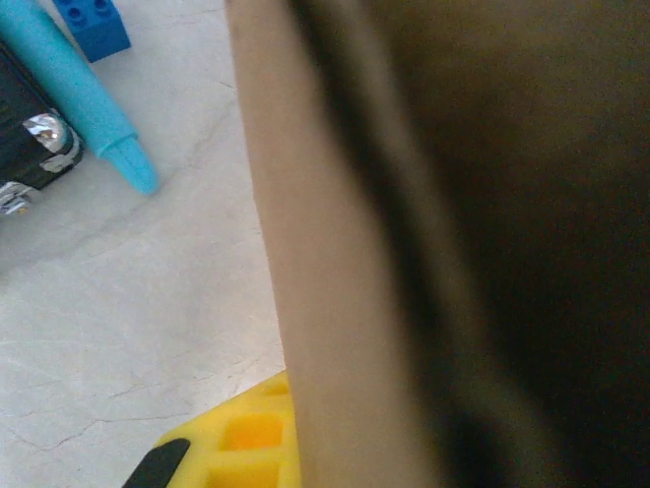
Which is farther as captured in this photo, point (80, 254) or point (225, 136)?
point (225, 136)

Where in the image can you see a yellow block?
[234,437]

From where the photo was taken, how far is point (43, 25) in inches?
9.57

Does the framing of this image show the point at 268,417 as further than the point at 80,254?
No

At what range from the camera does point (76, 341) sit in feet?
0.887

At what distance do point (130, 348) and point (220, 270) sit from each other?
0.082 metres

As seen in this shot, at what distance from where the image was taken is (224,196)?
0.300 metres

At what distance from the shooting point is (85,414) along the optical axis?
270 millimetres

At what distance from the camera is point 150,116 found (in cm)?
28.9

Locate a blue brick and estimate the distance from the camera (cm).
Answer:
[92,25], 24.7 cm

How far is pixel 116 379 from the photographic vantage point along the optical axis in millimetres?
276

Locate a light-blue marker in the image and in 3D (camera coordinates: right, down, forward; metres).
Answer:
(86, 102), at (-0.148, -0.091, 0.251)

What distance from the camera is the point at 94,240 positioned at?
0.905 ft

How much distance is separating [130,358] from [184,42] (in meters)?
0.235

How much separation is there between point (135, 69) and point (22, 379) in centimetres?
22.7

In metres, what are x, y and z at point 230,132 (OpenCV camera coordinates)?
(-0.068, -0.086, 0.303)

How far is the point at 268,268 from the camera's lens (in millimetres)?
307

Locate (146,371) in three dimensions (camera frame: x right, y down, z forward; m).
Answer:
(-0.122, 0.089, 0.281)

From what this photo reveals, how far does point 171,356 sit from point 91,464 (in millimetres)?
87
